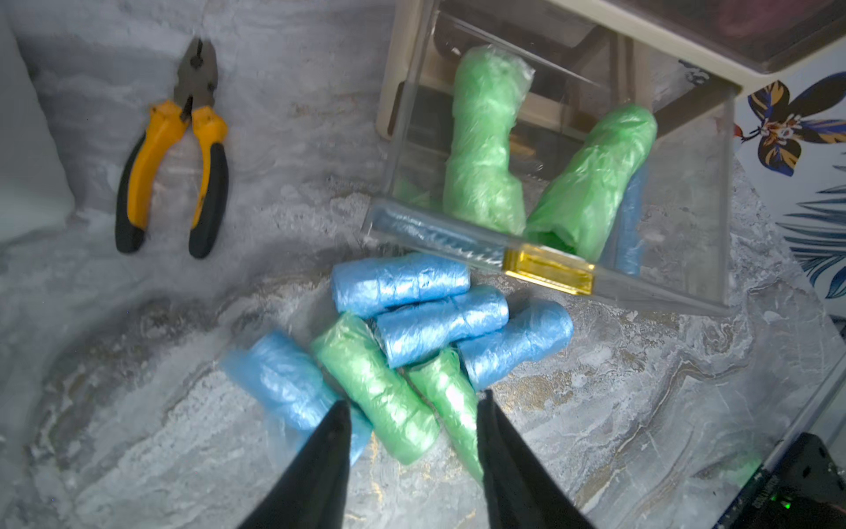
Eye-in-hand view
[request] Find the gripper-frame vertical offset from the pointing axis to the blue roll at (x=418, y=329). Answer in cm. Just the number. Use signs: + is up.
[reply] -5
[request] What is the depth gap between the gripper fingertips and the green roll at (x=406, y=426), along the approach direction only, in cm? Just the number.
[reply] 7
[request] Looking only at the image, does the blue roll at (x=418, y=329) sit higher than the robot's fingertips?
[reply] yes
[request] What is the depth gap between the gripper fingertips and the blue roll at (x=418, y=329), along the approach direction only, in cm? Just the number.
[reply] 10
